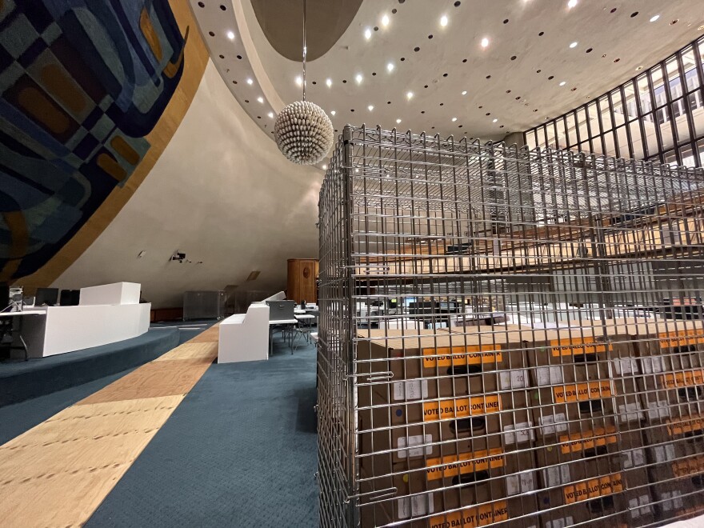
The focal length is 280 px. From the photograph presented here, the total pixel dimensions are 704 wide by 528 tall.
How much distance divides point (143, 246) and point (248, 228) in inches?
122

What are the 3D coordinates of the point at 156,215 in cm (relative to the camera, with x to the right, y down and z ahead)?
(-450, -111, 639)

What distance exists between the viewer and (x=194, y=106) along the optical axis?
5.45m

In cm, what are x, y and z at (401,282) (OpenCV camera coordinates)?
(21, 8, 121)

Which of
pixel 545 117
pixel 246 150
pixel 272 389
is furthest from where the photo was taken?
pixel 545 117

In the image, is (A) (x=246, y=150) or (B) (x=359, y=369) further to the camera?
(A) (x=246, y=150)

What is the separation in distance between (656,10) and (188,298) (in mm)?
14228

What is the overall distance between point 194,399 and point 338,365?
3004 millimetres

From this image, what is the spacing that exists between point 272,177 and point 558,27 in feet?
24.4

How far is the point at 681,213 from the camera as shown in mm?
1046

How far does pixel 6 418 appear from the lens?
2.57 m

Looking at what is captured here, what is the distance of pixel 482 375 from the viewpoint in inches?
28.4

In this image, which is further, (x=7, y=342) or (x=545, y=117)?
(x=545, y=117)

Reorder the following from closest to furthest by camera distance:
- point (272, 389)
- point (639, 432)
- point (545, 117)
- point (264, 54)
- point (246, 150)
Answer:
point (639, 432), point (272, 389), point (264, 54), point (246, 150), point (545, 117)

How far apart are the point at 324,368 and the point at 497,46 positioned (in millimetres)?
7352

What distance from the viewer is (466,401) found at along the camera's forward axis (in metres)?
0.70

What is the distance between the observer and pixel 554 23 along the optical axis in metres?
5.25

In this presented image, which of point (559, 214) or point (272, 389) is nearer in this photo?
point (559, 214)

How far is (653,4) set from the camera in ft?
16.8

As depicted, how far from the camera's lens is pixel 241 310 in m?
12.5

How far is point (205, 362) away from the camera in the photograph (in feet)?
15.3

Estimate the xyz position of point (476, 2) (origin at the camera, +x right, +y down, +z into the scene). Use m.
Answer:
(2.13, -4.49, 4.75)

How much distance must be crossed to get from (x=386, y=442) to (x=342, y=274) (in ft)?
1.37
